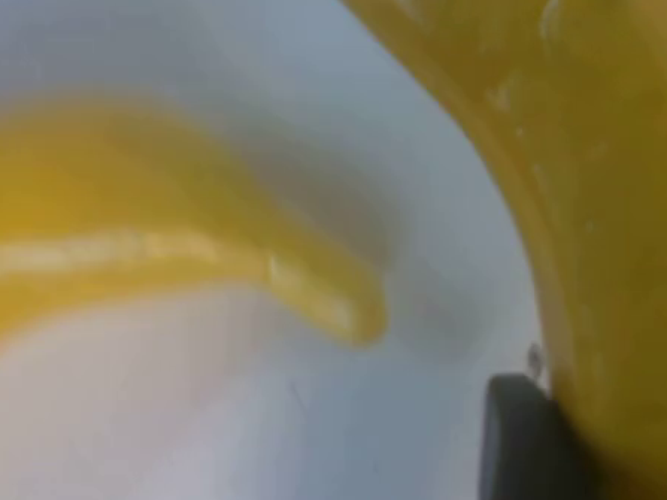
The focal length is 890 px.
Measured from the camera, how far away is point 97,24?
5.94 inches

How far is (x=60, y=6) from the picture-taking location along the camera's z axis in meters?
0.152

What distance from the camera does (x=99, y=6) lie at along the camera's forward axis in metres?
0.152

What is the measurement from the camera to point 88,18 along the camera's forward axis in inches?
5.96

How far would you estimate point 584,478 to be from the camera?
88mm
